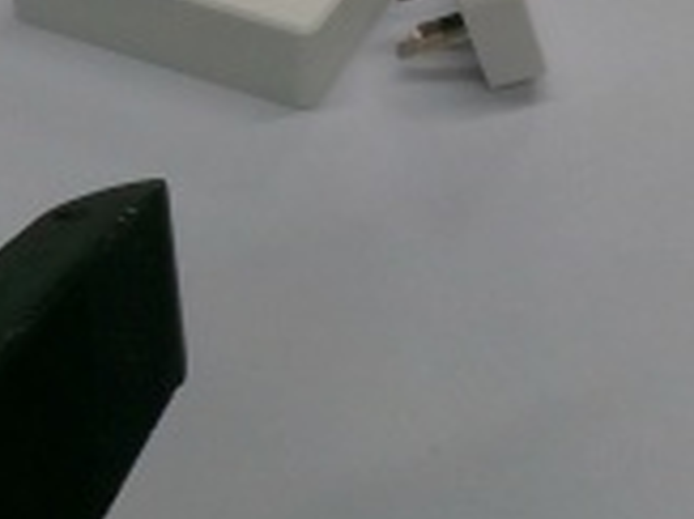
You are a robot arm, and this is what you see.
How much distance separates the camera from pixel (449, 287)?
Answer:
Approx. 8.1 in.
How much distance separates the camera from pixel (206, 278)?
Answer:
Approx. 8.1 in.
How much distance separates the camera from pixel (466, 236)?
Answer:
Approx. 8.5 in.
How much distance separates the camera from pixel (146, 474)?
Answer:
Approx. 6.9 in.
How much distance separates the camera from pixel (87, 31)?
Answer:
Approx. 9.9 in.
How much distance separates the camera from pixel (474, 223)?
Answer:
Approx. 8.6 in.
